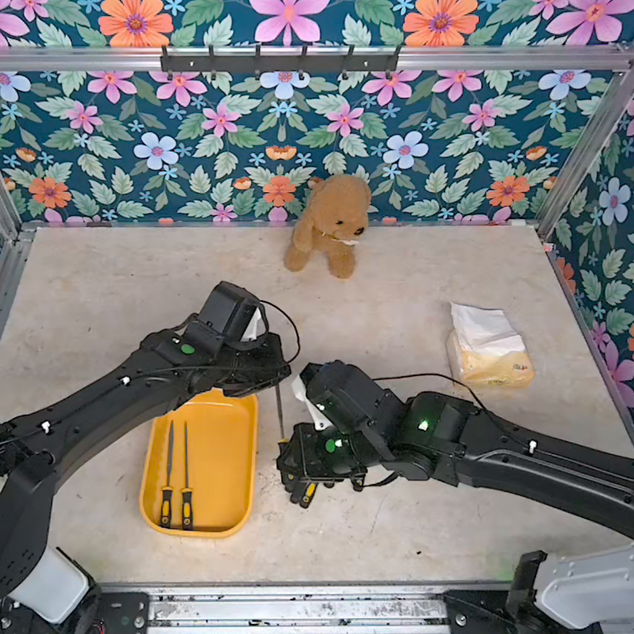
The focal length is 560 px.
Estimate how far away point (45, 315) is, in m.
1.09
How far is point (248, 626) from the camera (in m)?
0.76
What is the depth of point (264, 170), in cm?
116.5
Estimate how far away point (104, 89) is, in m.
1.01
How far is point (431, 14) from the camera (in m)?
0.91
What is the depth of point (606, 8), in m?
0.91
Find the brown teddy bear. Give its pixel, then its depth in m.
(333, 221), 1.018 m
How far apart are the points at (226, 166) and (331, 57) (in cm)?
31.7
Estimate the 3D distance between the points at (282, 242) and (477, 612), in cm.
73.3
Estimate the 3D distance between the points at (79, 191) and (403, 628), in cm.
98.0
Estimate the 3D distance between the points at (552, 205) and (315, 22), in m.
0.66
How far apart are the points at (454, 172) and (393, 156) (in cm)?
14.1
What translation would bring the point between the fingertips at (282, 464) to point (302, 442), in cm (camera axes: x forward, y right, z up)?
-9.0, 1.9, 5.7
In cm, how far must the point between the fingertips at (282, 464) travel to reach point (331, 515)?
16.1
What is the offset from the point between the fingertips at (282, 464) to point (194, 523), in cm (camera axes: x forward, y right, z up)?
7.0, -12.8, -11.2
